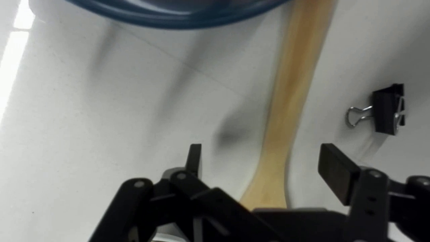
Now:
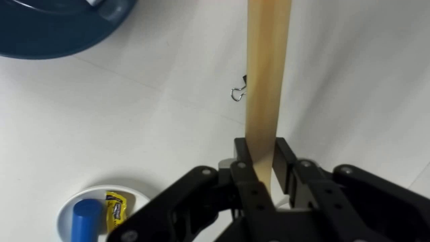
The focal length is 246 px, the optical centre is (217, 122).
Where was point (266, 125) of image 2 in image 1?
moved
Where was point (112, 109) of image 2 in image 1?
[181, 126]
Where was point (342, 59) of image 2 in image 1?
out of view
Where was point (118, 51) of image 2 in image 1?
[206, 42]
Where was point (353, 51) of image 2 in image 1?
out of view
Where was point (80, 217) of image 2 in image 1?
out of view
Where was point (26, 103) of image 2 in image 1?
[62, 107]
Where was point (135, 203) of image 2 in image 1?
out of view
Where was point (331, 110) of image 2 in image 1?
out of view
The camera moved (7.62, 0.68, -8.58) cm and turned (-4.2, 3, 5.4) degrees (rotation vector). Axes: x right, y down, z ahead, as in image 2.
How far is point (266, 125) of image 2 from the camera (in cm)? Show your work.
In image 1: it moved, so can't triangulate
Depth by eye ≈ 15.7 cm
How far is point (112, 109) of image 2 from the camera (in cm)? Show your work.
In image 1: (181, 126)
Lens distortion: small
Without the rotation = (181, 126) rotated by (4.2, -3, -5.4) degrees = (167, 112)
Parallax in x = 167 − 112 = 55 px
Pixels from centre = 167 − 217 = -50 px
Depth = (focal length × move right − pixels from centre × move ahead) ÷ parallax = (246 × 7.62 − (-50) × (-8.58)) ÷ 55 = (1874.52 − 429) ÷ 55 = 1445.52 ÷ 55 = 26.3 cm
